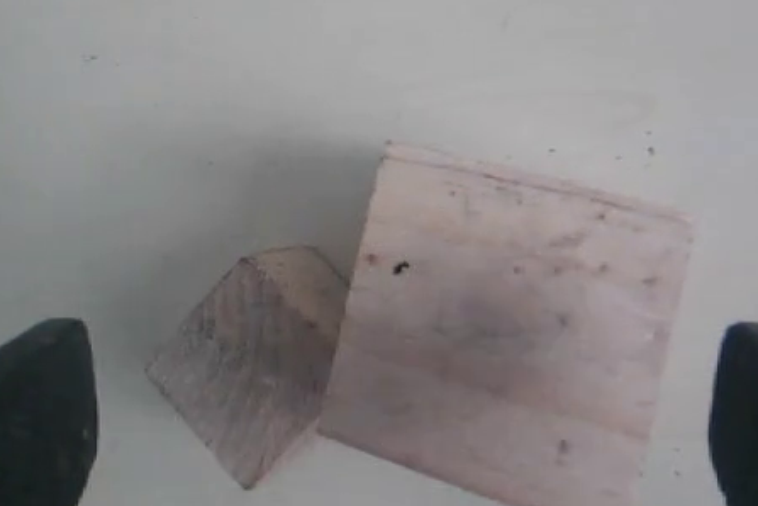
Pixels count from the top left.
What's the z-distance of the largest wooden cube at (512, 308) from the camera? [m] Digits only.
0.156
What direction, left or right, puts the gripper in line with the largest wooden cube at (512, 308)?
right
